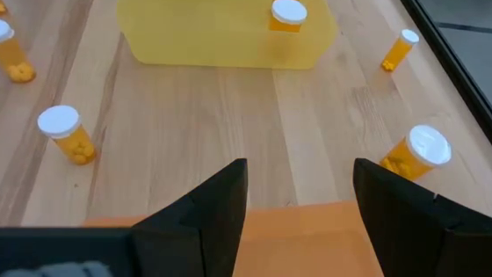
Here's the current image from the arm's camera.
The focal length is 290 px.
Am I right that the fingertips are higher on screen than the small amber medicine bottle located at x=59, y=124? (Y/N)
N

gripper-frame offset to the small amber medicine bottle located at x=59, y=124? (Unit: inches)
left: 6.8, down: 0.9, forward: 4.1

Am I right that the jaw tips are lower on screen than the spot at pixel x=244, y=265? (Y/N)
N

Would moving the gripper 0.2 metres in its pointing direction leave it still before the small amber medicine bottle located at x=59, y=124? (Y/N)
N

